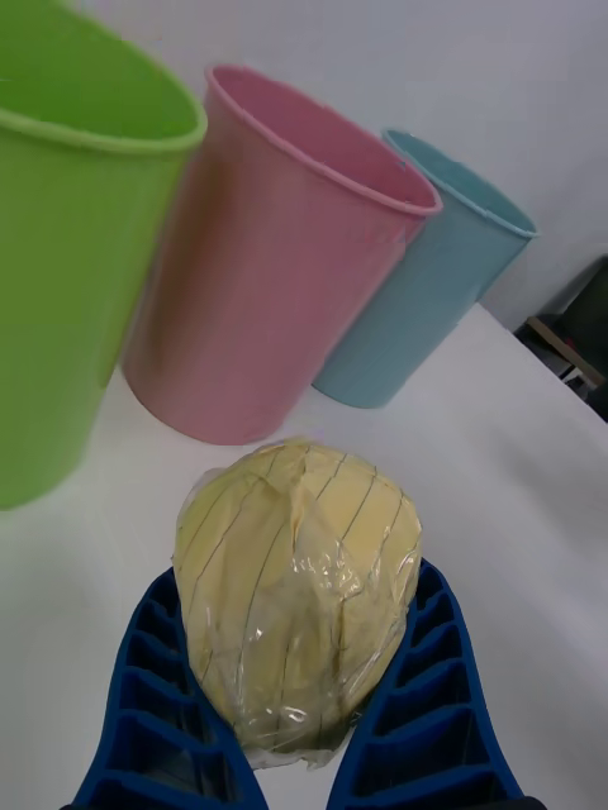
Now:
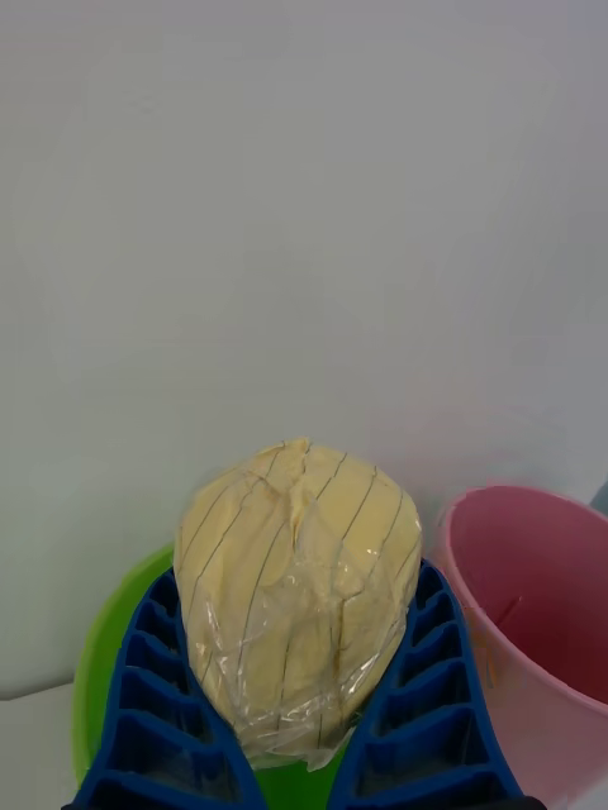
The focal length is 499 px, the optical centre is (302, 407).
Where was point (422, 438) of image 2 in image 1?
[213, 56]
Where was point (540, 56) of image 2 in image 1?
out of view
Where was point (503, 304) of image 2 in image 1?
out of view
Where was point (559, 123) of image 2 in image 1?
out of view
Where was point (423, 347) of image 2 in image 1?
out of view
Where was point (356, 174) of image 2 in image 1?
out of view
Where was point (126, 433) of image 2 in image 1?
out of view
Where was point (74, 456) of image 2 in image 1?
out of view
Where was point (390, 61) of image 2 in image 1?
out of view
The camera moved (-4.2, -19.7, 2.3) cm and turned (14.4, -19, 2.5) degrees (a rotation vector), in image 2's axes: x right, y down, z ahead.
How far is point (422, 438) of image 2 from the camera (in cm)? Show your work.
In image 1: (213, 56)
Lens distortion: small
Without the rotation = (213, 56) rotated by (-14.4, 19, -2.5) degrees = (371, 220)
Disparity in y = 220 − 438 = -218 px
Pixels from centre = 220 − 407 = -187 px
Depth = (focal length × move down − pixels from centre × move ahead) / disparity = (499 × (-19.7) − (-187) × 2.3) / (-218) = (-9830.3 − (-430.1)) / (-218) = -9400.2 / (-218) = 43.1 cm
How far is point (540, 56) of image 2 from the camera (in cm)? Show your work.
In image 1: out of view, so can't triangulate
Depth by eye ≈ 29.3 cm
